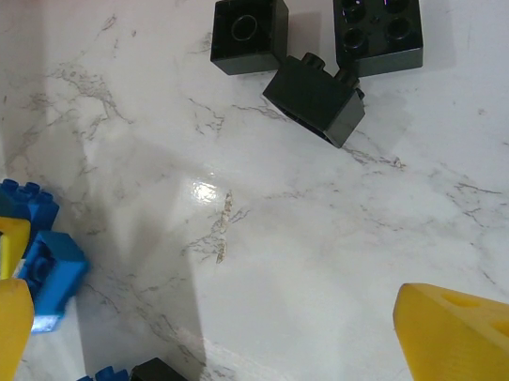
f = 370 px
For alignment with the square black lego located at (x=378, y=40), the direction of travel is right.
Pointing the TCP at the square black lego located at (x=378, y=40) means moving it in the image up.
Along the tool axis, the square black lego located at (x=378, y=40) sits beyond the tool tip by 8 cm.
